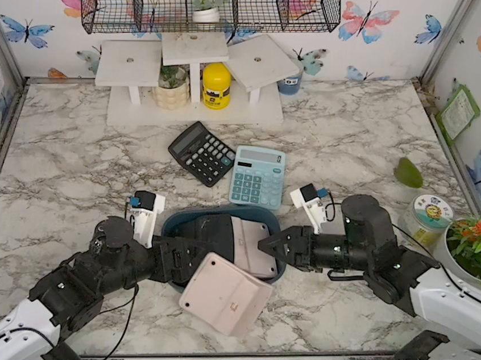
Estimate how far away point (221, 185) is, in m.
1.01
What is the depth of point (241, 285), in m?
0.78
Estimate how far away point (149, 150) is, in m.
1.08
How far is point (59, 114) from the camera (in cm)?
116.3
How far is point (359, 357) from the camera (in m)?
0.78
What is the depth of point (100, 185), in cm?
101.7
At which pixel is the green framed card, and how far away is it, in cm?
(455, 122), 113.1 cm
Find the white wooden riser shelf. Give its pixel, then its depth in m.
(131, 95), 1.140 m
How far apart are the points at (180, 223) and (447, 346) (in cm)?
50.2
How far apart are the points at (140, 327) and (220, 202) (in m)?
0.31
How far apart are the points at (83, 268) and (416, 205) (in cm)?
67.2
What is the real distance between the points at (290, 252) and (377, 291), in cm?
14.2
